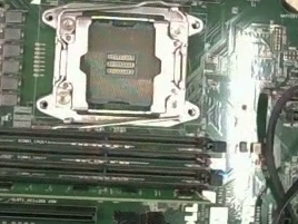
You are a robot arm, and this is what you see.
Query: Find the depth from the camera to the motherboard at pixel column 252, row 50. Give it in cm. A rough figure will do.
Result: 29 cm.
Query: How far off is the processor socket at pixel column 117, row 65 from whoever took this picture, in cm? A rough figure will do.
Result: 28 cm.
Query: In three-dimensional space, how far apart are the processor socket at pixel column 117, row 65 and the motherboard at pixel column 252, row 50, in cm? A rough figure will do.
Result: 9 cm.
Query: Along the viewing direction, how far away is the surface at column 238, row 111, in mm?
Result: 291 mm.
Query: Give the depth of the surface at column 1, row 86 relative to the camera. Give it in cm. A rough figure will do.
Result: 27 cm.
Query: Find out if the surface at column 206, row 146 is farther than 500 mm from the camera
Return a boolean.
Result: False
